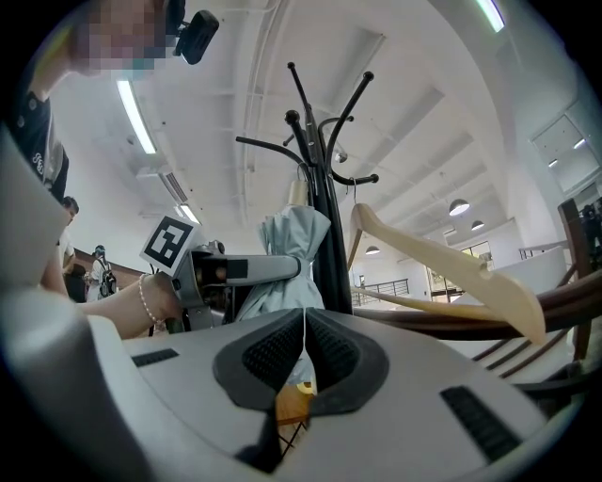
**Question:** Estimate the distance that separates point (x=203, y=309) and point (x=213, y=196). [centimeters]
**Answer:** around 391.0 centimeters

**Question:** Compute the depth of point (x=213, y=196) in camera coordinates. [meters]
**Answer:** around 3.150 meters

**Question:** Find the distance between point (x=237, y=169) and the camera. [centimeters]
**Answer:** around 252.5 centimeters

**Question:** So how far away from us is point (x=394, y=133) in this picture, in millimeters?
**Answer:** around 2078 millimeters

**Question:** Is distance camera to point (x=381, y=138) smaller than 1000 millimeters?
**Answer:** no

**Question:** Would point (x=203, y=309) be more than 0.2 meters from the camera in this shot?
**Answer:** no

